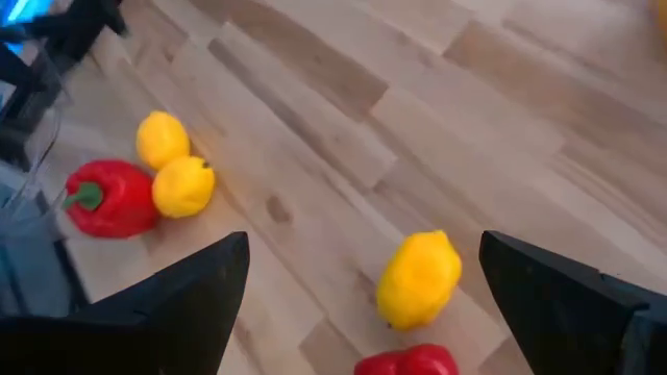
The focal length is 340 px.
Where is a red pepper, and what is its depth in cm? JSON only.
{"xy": [427, 359], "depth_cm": 18.7}
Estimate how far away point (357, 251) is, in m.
0.28
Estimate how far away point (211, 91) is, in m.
0.39
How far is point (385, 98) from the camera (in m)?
0.30
